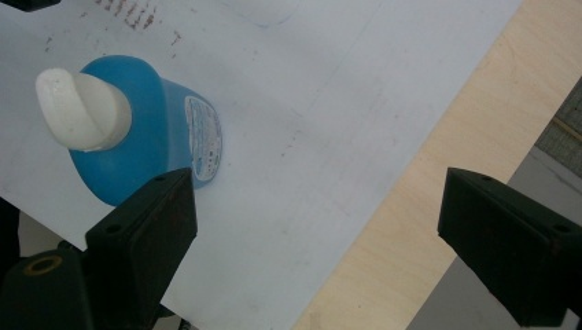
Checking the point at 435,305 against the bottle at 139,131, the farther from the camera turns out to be the point at 435,305.
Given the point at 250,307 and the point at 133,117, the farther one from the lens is the point at 250,307.
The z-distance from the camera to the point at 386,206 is 335mm.
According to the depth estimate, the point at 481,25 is 322mm from the camera.
